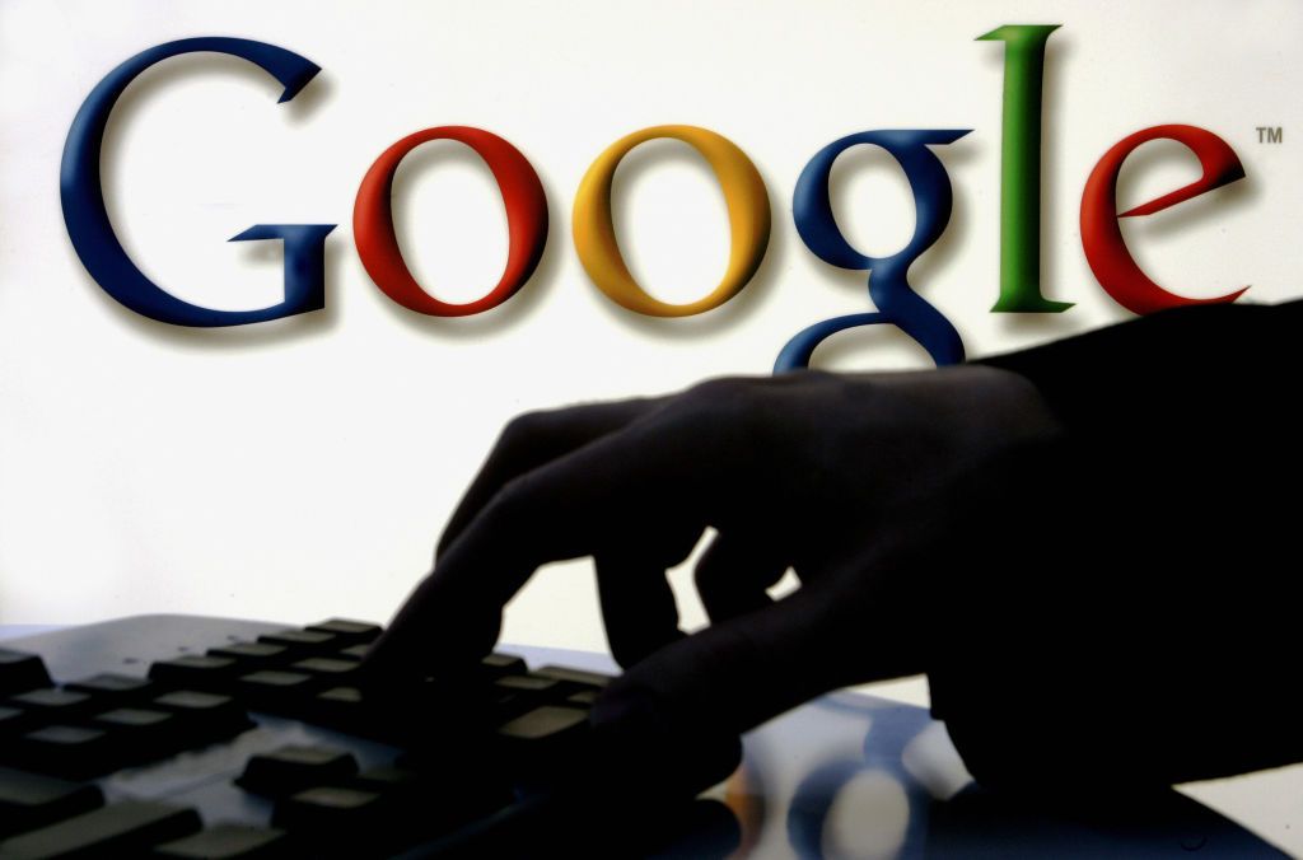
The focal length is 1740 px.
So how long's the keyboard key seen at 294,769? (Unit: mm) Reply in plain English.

close to 19 mm

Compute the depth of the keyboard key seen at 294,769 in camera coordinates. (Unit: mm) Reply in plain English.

Around 272 mm.

